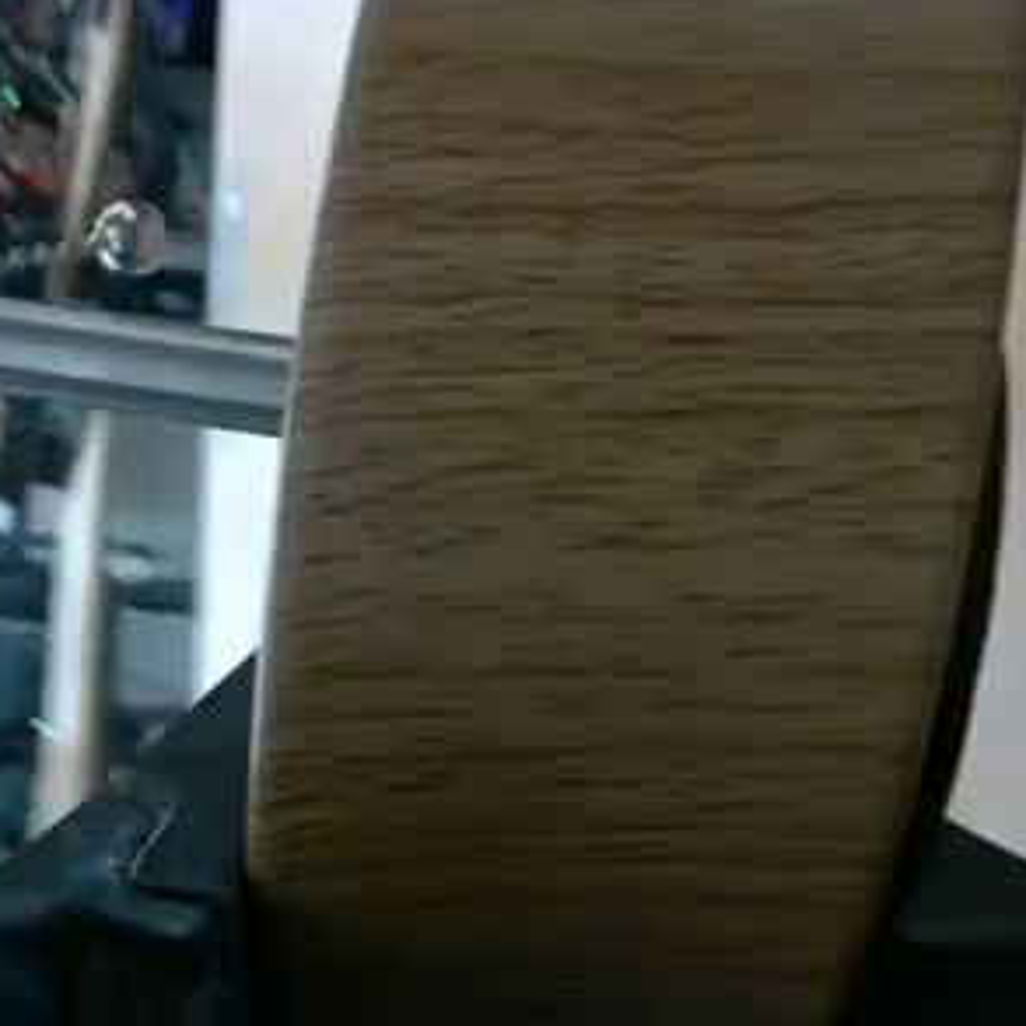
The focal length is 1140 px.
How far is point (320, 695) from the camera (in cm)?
6.3
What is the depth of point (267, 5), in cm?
129.7
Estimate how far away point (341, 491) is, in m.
0.06
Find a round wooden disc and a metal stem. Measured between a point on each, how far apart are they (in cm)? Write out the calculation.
Round wooden disc: pixel (660, 285), depth ≈ 6.2 cm
Metal stem: pixel (201, 376), depth ≈ 12.7 cm
Gap in the image plane ≈ 3.5 cm
Depth gap = 12.7 - 6.2 = 6.5 cm
Straight-line distance = √(gap in the image plane² + depth gap²) = √(3.5² + 6.5²) = 7.4 cm
